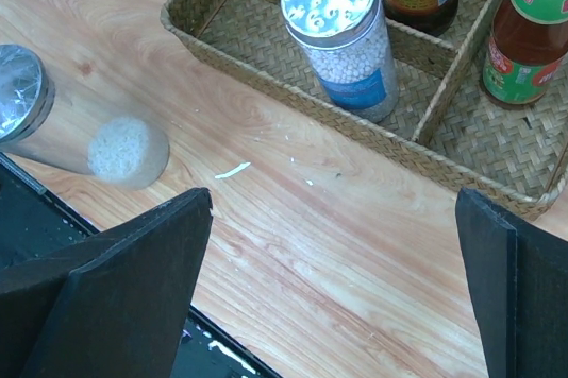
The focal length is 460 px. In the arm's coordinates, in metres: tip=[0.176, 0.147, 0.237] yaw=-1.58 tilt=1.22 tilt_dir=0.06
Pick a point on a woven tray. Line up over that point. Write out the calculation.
Woven tray: pixel (484, 147)
Spot straight below the gripper: (391, 259)
Gap right in the picture ≈ 0.078 m
Gap up in the picture ≈ 0.088 m
Picture right, in the arm's axes = (cos(yaw), sin(yaw)) = (cos(-1.58), sin(-1.58)) = (-0.009, -1.000)
Picture up, in the arm's axes = (-sin(yaw), cos(yaw)) = (1.000, -0.009)
Move = gap right × picture right + gap up × picture up = 0.078 × (-0.009, -1.000) + 0.088 × (1.000, -0.009) = (0.087, -0.079) m
New position = tip + move = (0.176, 0.147) + (0.087, -0.079) = (0.263, 0.068) m
Distance to move = √(0.087² + (-0.079)²) = 0.118 m
Lined up to begin with (within 0.02 m)? 0.118 ≥ 0.02, so no
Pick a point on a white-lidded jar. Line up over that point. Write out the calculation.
White-lidded jar: pixel (330, 2)
Spot straight below the gripper: (391, 259)
Gap right in the picture ≈ -0.018 m
Gap up in the picture ≈ 0.129 m
Picture right, in the arm's axes = (cos(yaw), sin(yaw)) = (cos(-1.58), sin(-1.58)) = (-0.009, -1.000)
Picture up, in the arm's axes = (-sin(yaw), cos(yaw)) = (1.000, -0.009)
Move = gap right × picture right + gap up × picture up = -0.018 × (-0.009, -1.000) + 0.129 × (1.000, -0.009) = (0.129, 0.017) m
New position = tip + move = (0.176, 0.147) + (0.129, 0.017) = (0.305, 0.164) m
Distance to move = √(0.129² + 0.017²) = 0.130 m
Lined up to begin with (within 0.02 m)? 0.130 ≥ 0.02, so no
